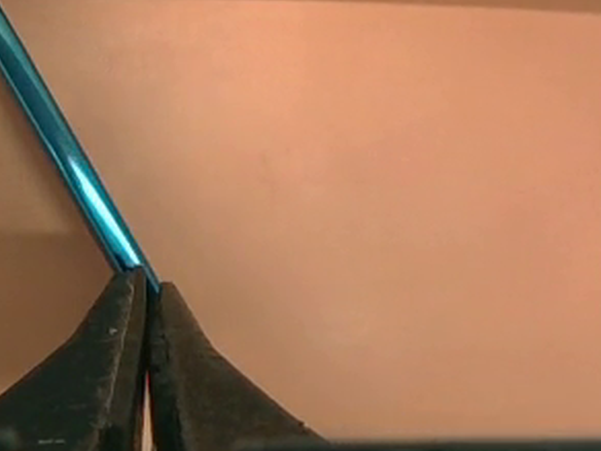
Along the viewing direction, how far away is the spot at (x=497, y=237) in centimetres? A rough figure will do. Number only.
20
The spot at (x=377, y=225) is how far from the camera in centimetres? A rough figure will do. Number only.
18
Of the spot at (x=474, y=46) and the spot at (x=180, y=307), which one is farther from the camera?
spot at (x=474, y=46)
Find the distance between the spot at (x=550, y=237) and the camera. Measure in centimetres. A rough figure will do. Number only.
20
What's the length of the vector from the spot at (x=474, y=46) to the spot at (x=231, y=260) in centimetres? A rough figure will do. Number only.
7
